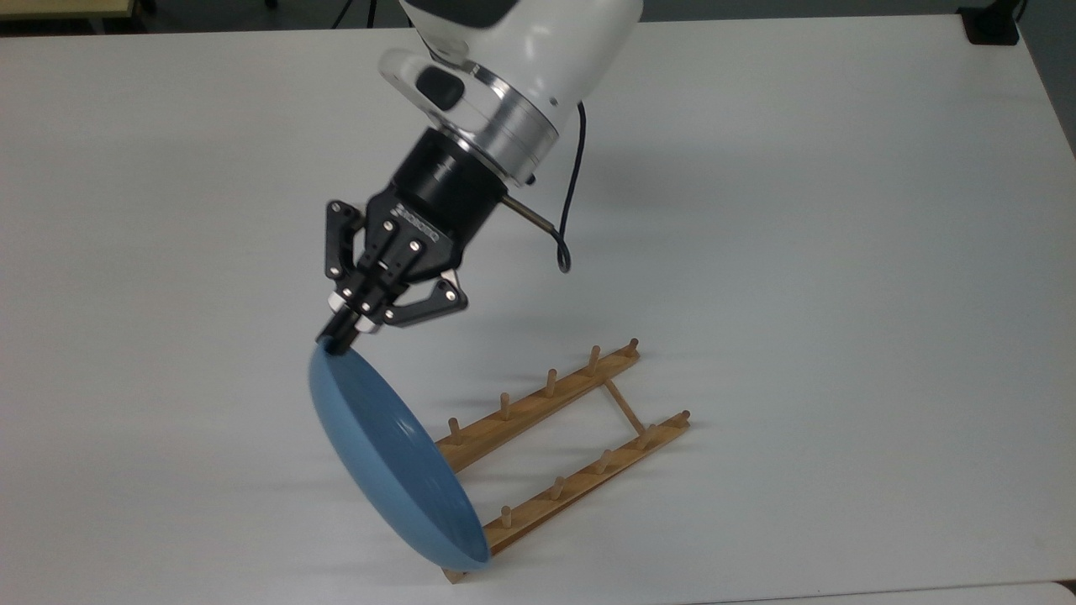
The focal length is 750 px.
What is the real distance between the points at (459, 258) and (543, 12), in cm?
18.3
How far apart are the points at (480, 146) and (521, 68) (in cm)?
6.0
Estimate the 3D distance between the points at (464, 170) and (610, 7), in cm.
15.4
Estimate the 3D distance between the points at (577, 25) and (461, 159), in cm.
12.2
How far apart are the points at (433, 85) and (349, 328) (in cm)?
18.3
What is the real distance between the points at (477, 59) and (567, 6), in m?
0.072
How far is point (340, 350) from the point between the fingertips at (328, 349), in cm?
1.4
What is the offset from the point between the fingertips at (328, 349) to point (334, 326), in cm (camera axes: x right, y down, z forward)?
0.7, -1.7, -0.8
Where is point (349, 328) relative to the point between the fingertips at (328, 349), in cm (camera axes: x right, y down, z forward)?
1.8, -1.5, -1.0
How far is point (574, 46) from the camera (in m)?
0.521
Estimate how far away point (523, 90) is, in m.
0.521
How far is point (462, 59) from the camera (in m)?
0.598
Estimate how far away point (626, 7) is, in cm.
53.3
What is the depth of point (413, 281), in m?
0.544
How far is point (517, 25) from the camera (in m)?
0.523
